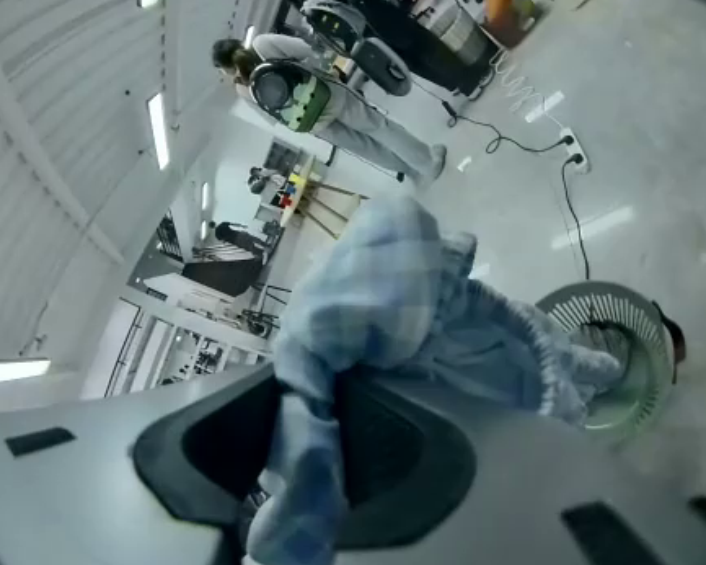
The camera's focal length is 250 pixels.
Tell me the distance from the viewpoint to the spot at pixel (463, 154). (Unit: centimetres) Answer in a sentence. The distance from the camera to the spot at pixel (463, 154) is 129.0 cm.
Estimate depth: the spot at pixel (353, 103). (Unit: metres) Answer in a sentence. From the lens, the spot at pixel (353, 103) is about 1.231 m away.
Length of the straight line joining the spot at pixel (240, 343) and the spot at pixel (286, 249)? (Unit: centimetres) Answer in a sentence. The segment joining the spot at pixel (240, 343) and the spot at pixel (286, 249) has a length of 210.3 cm.
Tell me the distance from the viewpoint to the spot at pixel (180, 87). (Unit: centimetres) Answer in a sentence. The camera is separated from the spot at pixel (180, 87) by 215.5 cm.
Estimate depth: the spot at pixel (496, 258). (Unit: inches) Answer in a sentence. From the lens, the spot at pixel (496, 258) is about 37.7 in away.
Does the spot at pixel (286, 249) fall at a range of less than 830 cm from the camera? Yes
